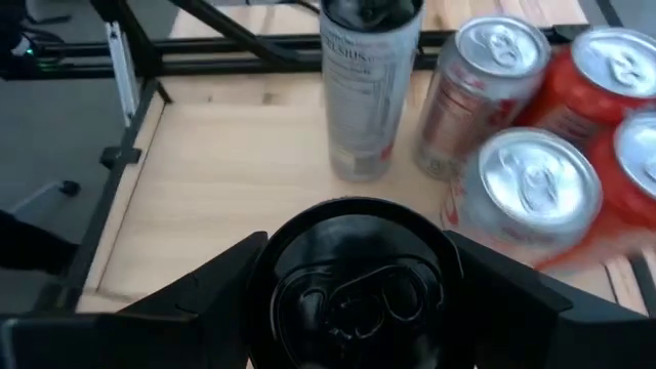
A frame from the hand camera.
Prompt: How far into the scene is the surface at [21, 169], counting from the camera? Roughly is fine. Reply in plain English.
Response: That's 1453 mm.

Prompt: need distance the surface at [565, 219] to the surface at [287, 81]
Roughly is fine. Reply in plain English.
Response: 477 mm

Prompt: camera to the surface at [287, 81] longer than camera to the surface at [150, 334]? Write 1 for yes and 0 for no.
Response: 1

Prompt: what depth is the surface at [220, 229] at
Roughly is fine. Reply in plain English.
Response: Looks like 295 mm.

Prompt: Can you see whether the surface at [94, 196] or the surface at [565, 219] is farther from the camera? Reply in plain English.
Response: It's the surface at [94, 196].

